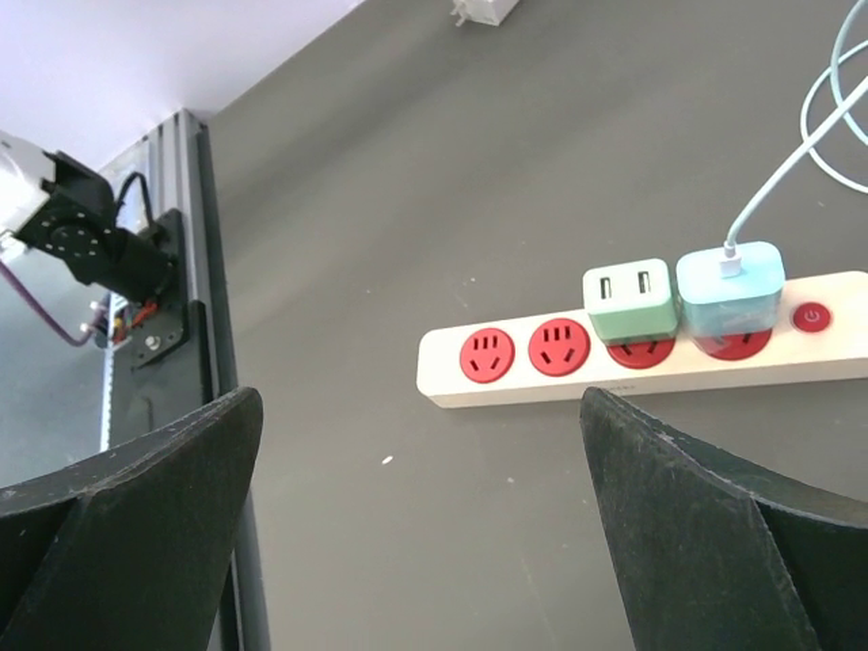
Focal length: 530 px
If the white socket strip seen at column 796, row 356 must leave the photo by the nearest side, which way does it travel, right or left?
Right.
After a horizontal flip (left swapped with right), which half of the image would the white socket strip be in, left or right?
Left.
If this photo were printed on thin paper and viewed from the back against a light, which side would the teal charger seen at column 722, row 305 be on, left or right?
Left.
